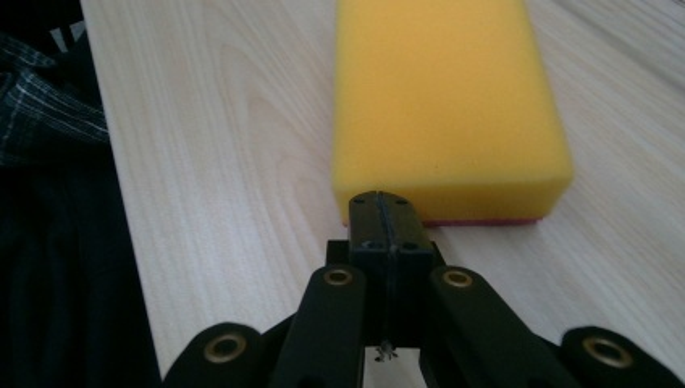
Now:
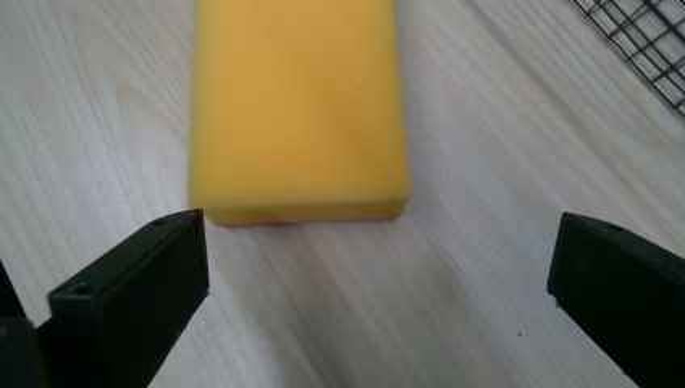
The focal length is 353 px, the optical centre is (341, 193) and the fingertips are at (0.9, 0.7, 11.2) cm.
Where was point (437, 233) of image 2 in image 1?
[576, 245]
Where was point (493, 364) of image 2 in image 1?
out of view
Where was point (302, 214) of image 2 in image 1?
[446, 206]
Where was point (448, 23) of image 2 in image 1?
[567, 42]
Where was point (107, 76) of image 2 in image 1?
[242, 90]
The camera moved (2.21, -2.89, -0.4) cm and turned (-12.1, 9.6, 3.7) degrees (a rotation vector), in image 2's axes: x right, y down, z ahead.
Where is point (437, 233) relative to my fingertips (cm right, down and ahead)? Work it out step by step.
Same point in image 1: (576, 245)
Lens distortion: small
Corrected for the turn = (576, 245) rotated by (12.1, -9.6, -3.7) degrees = (498, 157)
Disparity in y = 157 - 233 = -76 px
Pixels from centre = 157 - 193 = -36 px
Depth = (focal length * move down - pixels from centre * move ahead) / disparity = (353 * (-2.89) - (-36) * (-0.4)) / (-76) = (-1020.17 - 14.4) / (-76) = -1034.57 / (-76) = 13.6 cm
Right of the camera = (x - centre x) * depth / focal length = (437 - 341) * 13.6 / 353 = 3.7 cm
Down from the camera = (y - centre y) * depth / focal length = (233 - 193) * 13.6 / 353 = 1.5 cm
Offset = (right, down, depth) - fingertips = (3.7, 1.5, 13.6) - (0.9, 0.7, 11.2) = (2.8, 0.8, 2.4) cm
Between the fingers? no
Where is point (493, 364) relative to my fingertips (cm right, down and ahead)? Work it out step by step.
Same point in image 1: out of view, so can't triangulate
Estimated depth ~ 12.4 cm
Right of the camera = (x - centre x) * depth / focal length = (493 - 341) * 12.4 / 353 = 5.3 cm
Down from the camera = (y - centre y) * depth / focal length = (364 - 193) * 12.4 / 353 = 6.0 cm
Offset = (right, down, depth) - fingertips = (5.3, 6.0, 12.4) - (0.9, 0.7, 11.2) = (4.4, 5.3, 1.2) cm
Between the fingers? no
